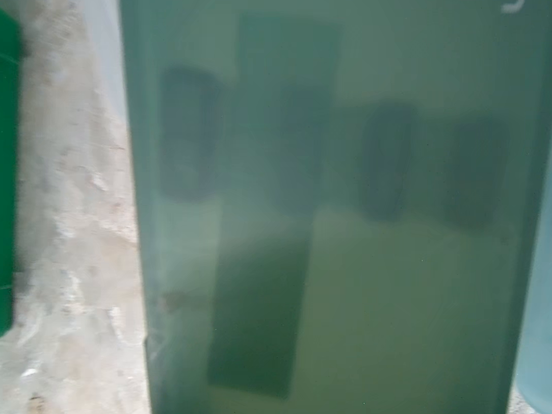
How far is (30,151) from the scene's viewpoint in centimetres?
28.2

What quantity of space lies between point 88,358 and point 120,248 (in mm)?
77

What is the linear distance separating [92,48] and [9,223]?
0.434 feet

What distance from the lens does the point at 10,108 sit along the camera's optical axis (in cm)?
27.7

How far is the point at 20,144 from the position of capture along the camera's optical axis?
28.5 centimetres

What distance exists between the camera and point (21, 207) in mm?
281

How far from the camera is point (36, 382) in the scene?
0.876 feet

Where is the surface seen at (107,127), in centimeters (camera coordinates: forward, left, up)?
(26.3, 11.7, 5.1)

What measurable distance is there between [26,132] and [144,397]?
20.2 cm

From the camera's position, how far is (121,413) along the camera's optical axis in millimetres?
245

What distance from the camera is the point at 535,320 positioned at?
16.0 cm

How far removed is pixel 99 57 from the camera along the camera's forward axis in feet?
0.866

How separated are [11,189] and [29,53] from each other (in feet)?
0.311

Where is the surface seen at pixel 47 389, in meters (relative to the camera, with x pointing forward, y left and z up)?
(0.264, 0.164, -0.125)

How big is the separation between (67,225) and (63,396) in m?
0.115

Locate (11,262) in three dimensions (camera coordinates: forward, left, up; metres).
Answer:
(0.275, 0.191, -0.039)

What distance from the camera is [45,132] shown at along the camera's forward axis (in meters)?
0.279

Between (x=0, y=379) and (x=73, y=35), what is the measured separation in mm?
242
